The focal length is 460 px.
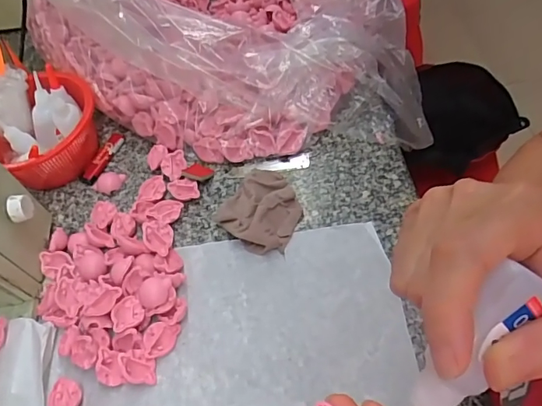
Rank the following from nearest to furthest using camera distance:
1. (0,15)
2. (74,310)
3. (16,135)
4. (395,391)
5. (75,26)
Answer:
(395,391)
(74,310)
(16,135)
(75,26)
(0,15)

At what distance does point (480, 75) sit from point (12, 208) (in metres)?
0.730

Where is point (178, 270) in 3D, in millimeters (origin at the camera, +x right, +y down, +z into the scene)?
(-90, 66, 450)

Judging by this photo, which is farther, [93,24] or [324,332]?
[93,24]

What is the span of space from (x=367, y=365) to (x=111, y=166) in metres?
0.372

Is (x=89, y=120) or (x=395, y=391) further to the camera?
(x=89, y=120)

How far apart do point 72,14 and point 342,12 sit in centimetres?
32.1

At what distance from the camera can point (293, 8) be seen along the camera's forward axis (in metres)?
0.618

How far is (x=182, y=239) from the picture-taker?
1.601ft

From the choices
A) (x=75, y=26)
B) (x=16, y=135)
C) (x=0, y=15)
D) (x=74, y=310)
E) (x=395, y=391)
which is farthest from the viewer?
(x=0, y=15)

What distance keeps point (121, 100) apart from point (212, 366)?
326 millimetres

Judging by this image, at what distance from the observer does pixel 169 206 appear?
500 millimetres

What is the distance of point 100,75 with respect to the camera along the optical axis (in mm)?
551

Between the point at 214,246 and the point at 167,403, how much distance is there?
0.155 m

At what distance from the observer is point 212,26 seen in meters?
0.534

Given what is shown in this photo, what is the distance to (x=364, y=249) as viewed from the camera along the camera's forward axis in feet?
1.485

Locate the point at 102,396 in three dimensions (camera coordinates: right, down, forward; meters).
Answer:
(-0.149, 0.172, 0.404)

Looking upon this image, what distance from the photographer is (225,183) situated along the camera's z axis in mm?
524

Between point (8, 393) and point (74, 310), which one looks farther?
point (74, 310)

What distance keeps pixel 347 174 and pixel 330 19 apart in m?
0.186

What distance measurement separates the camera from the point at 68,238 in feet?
1.625

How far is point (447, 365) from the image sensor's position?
156 mm

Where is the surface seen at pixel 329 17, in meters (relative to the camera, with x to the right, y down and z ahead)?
(0.067, -0.216, 0.543)
